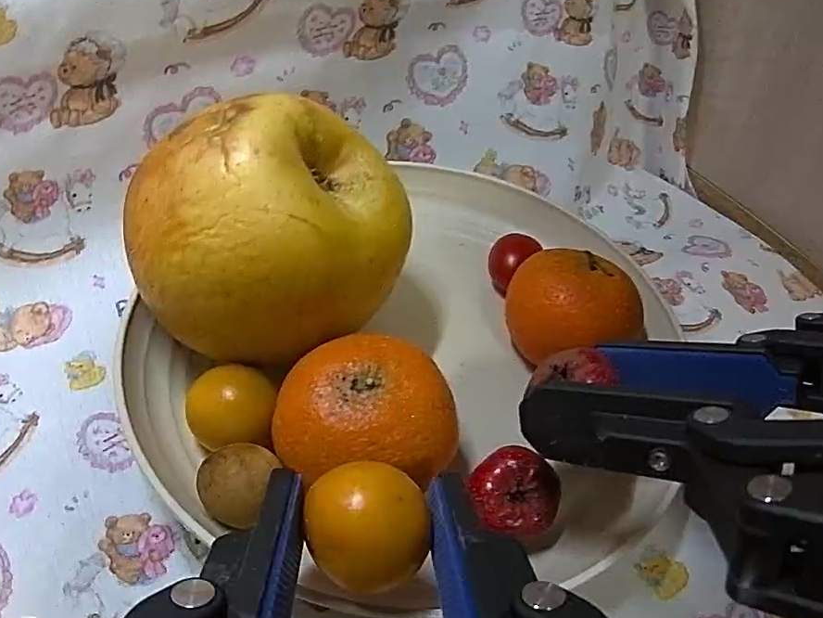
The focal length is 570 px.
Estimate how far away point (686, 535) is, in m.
0.158
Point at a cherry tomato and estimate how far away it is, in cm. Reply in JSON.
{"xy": [509, 250], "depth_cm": 22.0}
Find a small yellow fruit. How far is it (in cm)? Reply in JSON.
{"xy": [231, 400], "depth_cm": 15.7}
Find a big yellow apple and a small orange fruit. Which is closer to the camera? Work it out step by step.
Big yellow apple: at (267, 220), depth ≈ 14.0 cm
Small orange fruit: at (565, 295), depth ≈ 17.8 cm
Depths: 14.0 < 17.8
Closer: big yellow apple
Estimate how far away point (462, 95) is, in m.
0.279
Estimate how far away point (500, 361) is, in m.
0.200
